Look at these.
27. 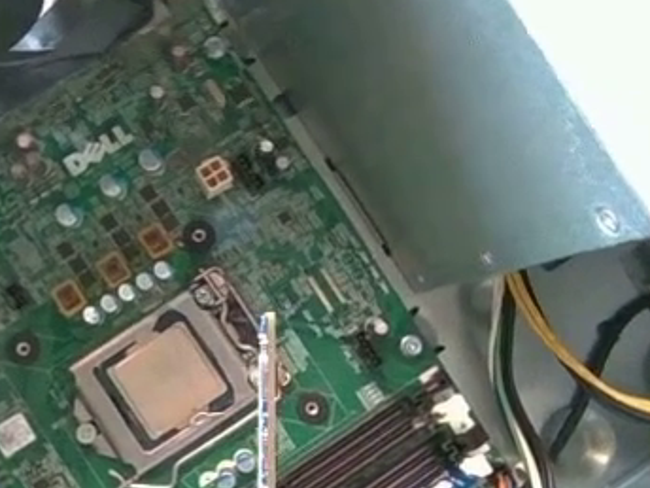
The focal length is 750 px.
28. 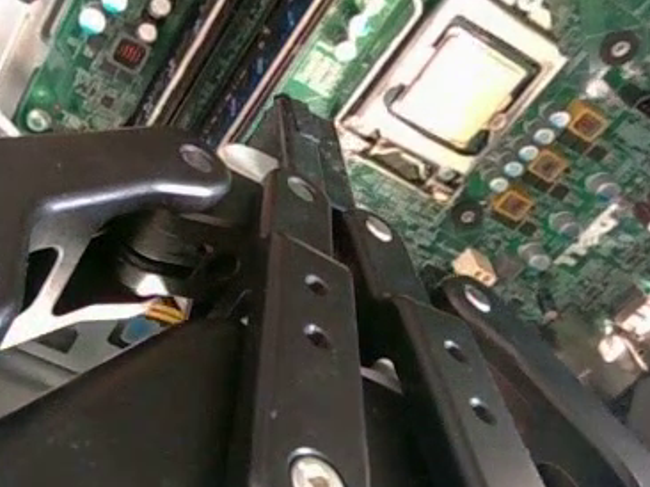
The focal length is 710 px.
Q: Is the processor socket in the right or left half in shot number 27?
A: left
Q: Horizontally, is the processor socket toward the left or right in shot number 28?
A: right
